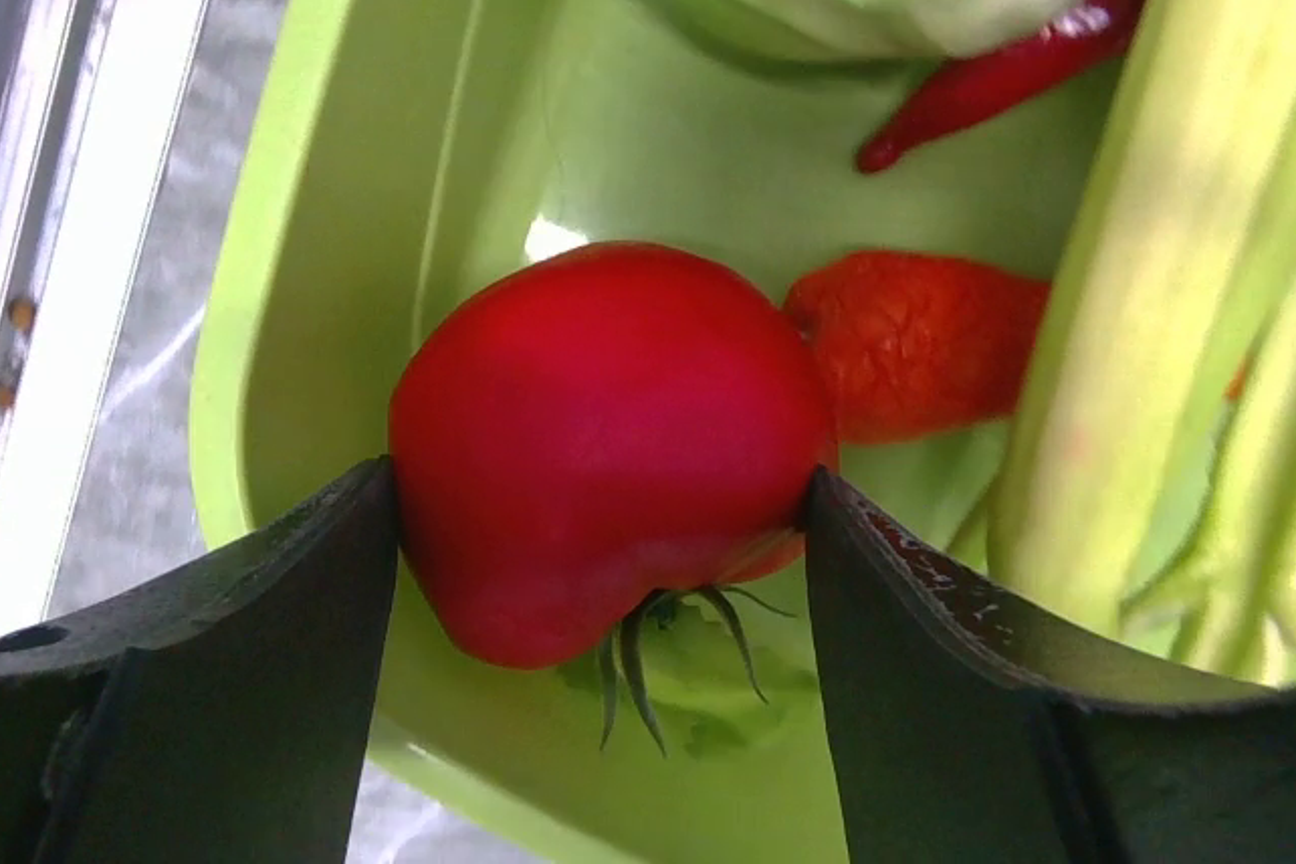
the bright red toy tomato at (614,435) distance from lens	0.126 meters
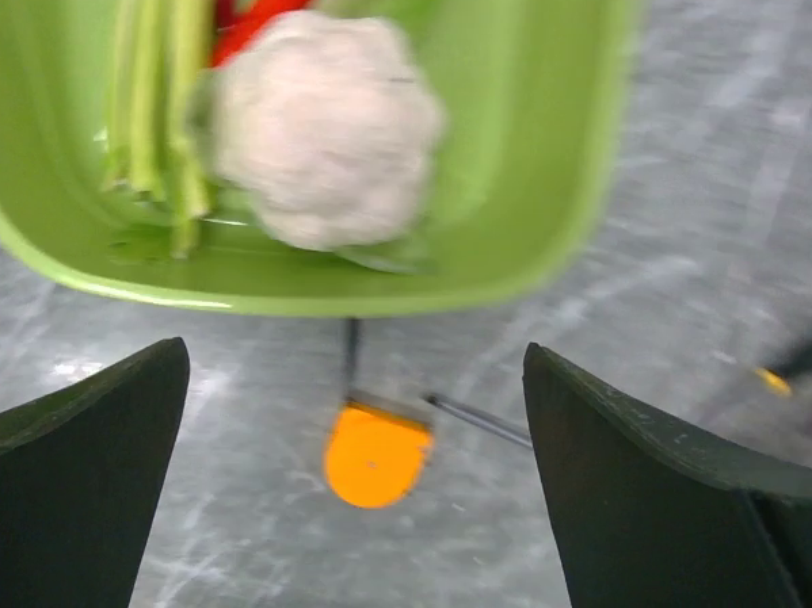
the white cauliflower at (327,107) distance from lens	0.231 meters
